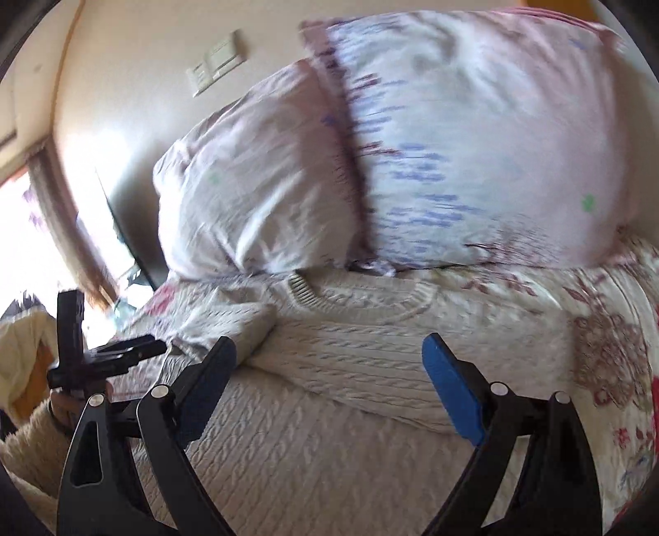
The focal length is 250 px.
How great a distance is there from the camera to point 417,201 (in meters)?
0.284

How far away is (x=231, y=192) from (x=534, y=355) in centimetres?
44.7

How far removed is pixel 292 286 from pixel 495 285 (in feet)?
0.962

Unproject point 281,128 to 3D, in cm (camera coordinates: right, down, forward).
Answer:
(-6.5, -19.0, 30.4)

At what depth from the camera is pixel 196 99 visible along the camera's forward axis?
0.450 m

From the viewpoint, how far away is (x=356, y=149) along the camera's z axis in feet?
1.034

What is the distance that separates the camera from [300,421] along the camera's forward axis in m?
0.206

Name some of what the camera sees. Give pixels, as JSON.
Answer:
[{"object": "fluffy cream sleeve", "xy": [28, 453]}, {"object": "wall switch plate", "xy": [216, 62]}]

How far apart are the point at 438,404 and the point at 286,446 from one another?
5.45 inches

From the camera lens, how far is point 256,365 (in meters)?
0.278

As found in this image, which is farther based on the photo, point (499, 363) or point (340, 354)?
point (340, 354)

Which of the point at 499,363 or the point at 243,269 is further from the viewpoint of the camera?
the point at 243,269

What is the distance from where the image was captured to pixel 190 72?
15.85 inches

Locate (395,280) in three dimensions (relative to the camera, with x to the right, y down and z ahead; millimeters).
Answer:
(90, 18, 337)

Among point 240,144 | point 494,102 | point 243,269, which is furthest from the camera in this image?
point 243,269

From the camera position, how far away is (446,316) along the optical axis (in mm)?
258

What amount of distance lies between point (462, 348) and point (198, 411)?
0.234 metres

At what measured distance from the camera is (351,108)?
290mm
